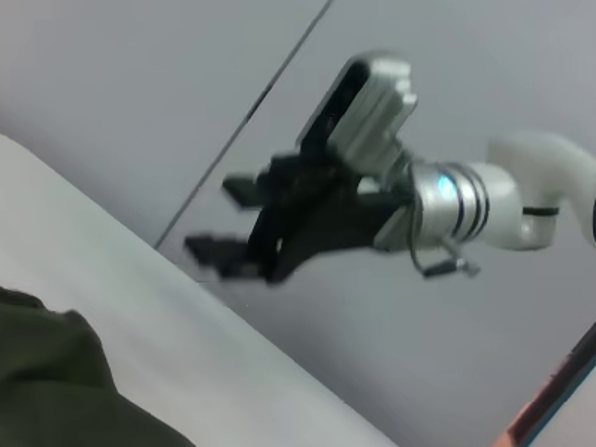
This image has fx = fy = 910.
Q1. What is the depth value of the point at (353, 157)?
A) 58.3 cm
B) 113.1 cm
A1. A

Q2. How far apart are the point at (469, 335) and the point at (475, 108) in real space, point to point?
A) 21.8 cm
B) 41.4 cm
C) 11.5 cm
D) 78.6 cm
A2. A

Q3. Is the point at (0, 172) less than 180 cm out from the lens?
A) Yes
B) No
A3. A

